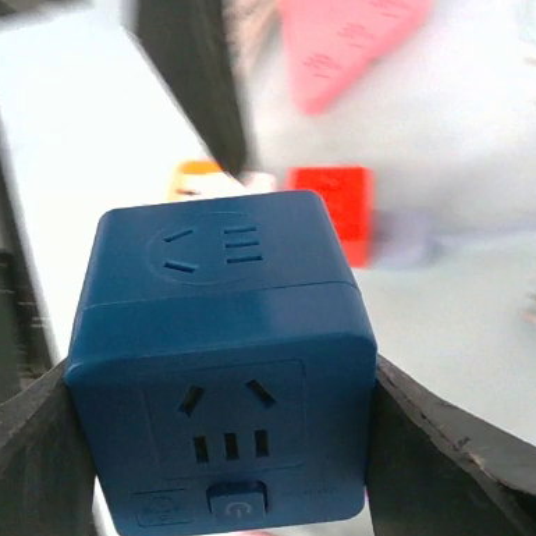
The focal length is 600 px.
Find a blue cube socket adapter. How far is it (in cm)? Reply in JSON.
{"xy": [222, 372], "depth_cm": 11.1}
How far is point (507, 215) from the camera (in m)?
0.490
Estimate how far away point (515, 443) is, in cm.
8.8
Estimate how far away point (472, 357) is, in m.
0.463
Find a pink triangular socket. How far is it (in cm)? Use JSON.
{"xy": [352, 14], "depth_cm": 54.2}
